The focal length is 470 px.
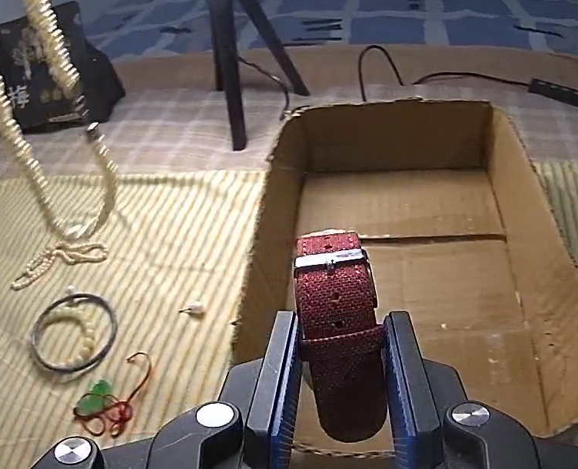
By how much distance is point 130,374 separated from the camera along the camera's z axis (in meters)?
0.296

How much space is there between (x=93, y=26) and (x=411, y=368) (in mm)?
1047

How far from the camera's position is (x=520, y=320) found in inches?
10.63

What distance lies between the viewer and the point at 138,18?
87.6 centimetres

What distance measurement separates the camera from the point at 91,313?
0.338 meters

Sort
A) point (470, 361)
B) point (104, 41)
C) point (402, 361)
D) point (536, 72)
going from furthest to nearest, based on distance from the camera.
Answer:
point (104, 41)
point (536, 72)
point (470, 361)
point (402, 361)

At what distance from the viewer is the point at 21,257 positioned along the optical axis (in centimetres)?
39.4

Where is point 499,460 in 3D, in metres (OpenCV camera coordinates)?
(0.033, 0.037, 0.065)

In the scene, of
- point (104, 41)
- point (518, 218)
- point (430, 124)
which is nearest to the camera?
point (518, 218)

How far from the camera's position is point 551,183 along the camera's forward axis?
13.68 inches

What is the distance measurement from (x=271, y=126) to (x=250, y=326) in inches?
10.99

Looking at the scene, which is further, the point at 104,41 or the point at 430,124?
the point at 104,41

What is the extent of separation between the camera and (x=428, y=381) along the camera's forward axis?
0.293ft

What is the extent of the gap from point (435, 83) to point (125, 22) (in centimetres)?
69.0

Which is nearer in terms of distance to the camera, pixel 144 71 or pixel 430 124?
pixel 430 124

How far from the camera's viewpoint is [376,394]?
11.2 cm

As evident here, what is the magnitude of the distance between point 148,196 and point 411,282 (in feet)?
0.804

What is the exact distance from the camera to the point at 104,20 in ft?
3.022

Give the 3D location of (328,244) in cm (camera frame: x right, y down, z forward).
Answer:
(1.0, 0.3, 12.1)

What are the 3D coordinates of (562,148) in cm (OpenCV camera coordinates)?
(25.2, -7.8, 38.1)

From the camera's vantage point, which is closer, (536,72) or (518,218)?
(518,218)

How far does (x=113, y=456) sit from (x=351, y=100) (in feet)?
1.512

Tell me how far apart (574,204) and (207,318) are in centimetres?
29.3
